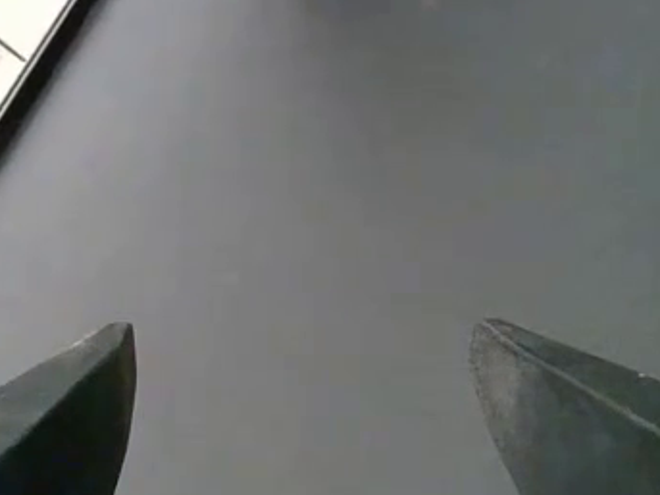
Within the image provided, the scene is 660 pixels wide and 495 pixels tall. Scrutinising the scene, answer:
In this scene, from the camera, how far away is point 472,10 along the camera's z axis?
1.265 ft

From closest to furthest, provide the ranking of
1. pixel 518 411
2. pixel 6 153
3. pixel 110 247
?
1. pixel 518 411
2. pixel 110 247
3. pixel 6 153

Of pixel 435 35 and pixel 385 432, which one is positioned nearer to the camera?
pixel 385 432

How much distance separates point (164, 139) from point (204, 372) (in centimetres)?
19.2

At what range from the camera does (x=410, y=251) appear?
31.8 cm

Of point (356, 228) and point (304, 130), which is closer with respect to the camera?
point (356, 228)

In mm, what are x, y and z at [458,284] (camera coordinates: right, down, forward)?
(58, 17, 299)

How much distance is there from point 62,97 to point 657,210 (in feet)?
1.534

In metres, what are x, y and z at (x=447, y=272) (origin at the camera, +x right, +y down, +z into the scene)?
(0.054, 0.012, 0.304)

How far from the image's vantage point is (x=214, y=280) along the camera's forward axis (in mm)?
357

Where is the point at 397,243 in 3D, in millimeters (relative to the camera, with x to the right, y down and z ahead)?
(33, -2, 322)

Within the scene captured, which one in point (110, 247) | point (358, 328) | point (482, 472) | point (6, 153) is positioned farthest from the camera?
point (6, 153)

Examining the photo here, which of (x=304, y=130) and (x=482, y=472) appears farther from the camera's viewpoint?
(x=304, y=130)

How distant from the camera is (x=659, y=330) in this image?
258 mm

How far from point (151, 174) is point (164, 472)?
0.211m

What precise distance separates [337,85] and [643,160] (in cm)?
17.9

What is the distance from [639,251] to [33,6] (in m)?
3.029

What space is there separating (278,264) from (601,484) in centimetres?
27.4

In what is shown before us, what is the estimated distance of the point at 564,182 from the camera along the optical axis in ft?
1.003

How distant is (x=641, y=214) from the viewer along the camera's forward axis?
0.933 feet

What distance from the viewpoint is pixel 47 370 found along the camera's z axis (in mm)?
81

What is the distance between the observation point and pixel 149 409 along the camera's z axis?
0.327 metres

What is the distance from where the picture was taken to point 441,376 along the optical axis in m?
0.280
